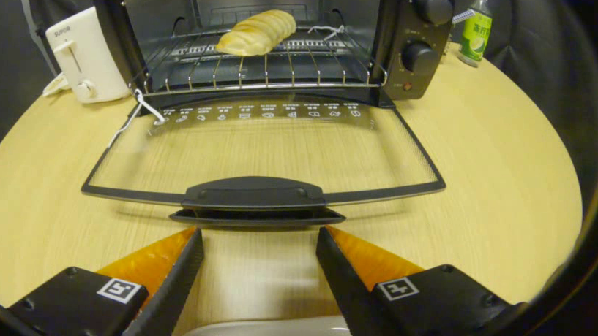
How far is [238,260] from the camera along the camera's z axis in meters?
0.145

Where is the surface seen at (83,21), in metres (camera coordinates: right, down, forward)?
(-0.233, -0.184, 0.129)

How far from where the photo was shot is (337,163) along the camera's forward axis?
7.80 inches

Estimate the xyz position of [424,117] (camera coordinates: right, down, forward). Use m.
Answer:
(0.148, -0.061, 0.244)

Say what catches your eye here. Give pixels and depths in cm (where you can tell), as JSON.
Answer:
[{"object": "wire rack", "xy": [254, 66]}, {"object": "toaster oven", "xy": [268, 30], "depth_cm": 18.0}, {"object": "green bottle", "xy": [475, 30]}, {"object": "bench", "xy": [488, 165]}, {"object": "white toaster", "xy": [86, 55], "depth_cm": 16.6}]

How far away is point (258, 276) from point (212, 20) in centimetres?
40.7

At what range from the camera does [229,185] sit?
134 mm

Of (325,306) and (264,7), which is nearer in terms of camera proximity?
(325,306)

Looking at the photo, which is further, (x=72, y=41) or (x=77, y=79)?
(x=77, y=79)

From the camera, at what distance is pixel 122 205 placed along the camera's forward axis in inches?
6.30

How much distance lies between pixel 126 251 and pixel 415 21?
0.322 m

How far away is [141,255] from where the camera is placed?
9.7cm

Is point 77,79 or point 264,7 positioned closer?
point 77,79

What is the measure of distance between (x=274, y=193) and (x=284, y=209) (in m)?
0.011

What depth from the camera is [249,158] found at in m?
0.199

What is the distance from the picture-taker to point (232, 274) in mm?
138

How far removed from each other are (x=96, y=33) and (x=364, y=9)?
29.7cm

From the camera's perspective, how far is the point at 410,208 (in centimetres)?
17.3
